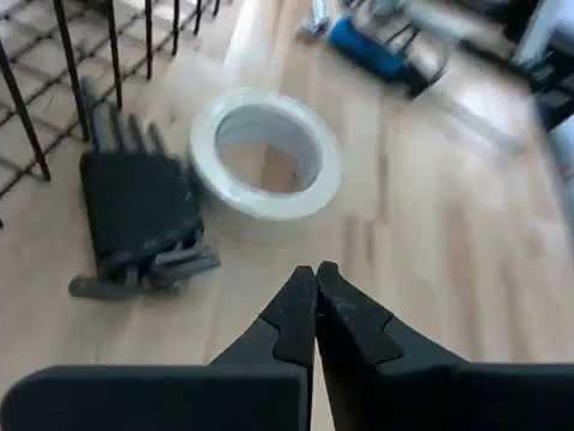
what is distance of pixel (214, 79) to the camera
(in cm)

35.1

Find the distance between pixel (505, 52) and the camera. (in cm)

58.9

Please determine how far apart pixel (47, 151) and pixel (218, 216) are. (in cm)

12.4

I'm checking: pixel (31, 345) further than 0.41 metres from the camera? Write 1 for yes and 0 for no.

0

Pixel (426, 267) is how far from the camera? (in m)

0.326

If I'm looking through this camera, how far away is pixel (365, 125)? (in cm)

39.1

